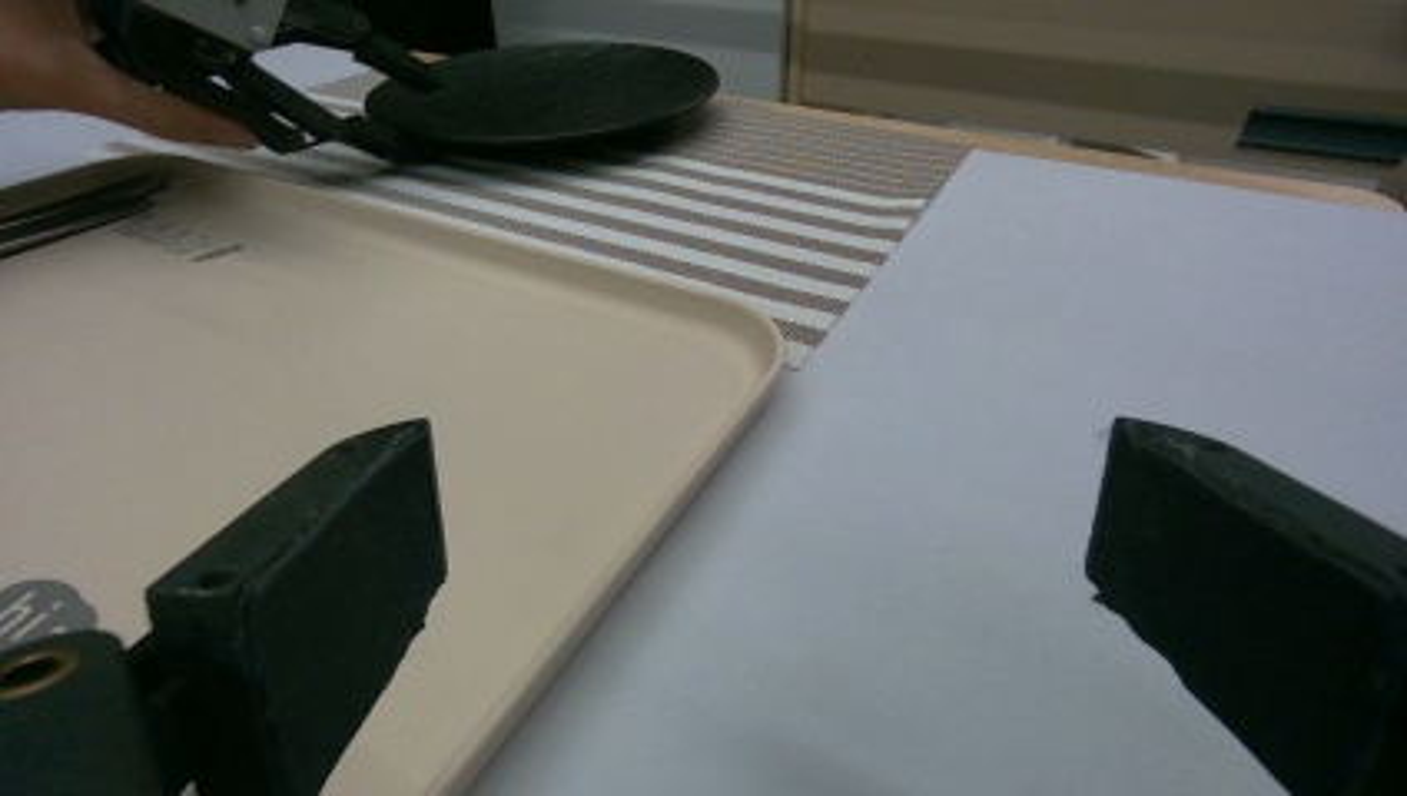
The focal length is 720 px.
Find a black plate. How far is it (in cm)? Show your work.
Pixel: (529, 94)
Opposite edges: (366, 106), (717, 83)
Apparent span = sqrt((717 - 366)^2 + (106 - 83)^2) = 352 px
True span: about 20.3 cm
Depth = focal length * true span / apparent span = 720 * 20.3 / 352 = 41.5 cm
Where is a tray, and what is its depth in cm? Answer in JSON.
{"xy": [280, 316], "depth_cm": 26.4}
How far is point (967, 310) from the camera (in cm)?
26.6
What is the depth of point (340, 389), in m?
0.228
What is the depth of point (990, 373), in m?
0.236
